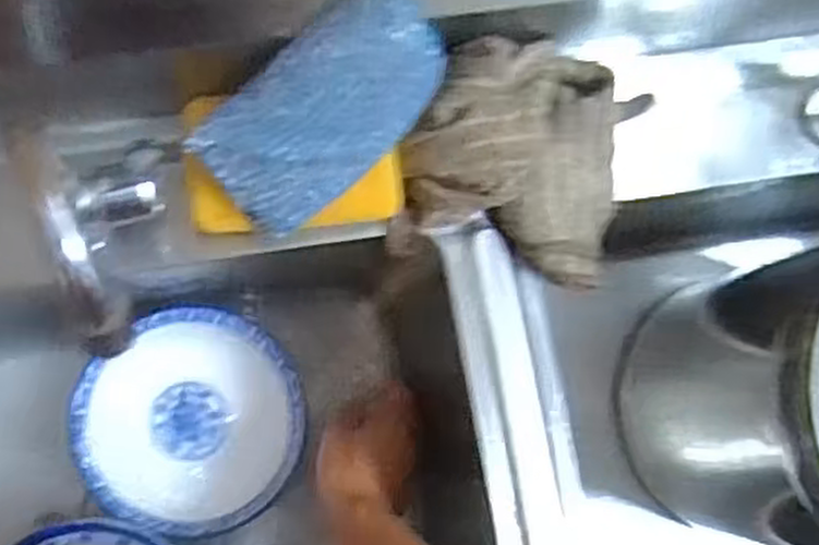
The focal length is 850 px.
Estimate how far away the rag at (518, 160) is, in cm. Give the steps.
Endpoints: (550, 42), (550, 281)
Physical span ≈ 12.7 cm
Span in pixels = 281 − 42 = 239 px
Depth = focal length × physical span / span in pixels = 850 × 12.7 / 239 = 45.2 cm
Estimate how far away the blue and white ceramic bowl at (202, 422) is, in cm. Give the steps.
Endpoints: (69, 422), (307, 422)
Physical span ≈ 17.2 cm
Span in pixels = 307 − 69 = 238 px
Depth = focal length × physical span / span in pixels = 850 × 17.2 / 238 = 61.4 cm
